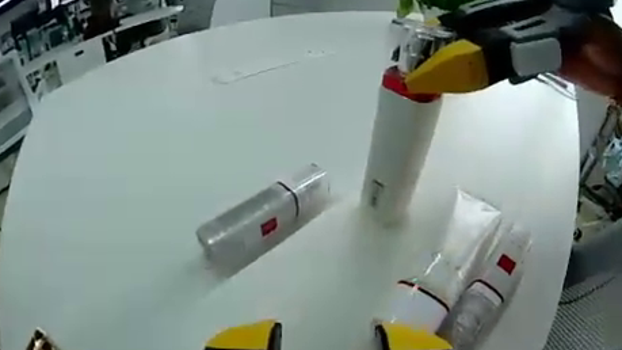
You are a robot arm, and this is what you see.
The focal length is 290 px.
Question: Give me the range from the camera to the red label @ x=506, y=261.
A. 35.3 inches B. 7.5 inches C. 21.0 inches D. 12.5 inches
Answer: B

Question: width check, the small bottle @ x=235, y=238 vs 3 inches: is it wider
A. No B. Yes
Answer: A

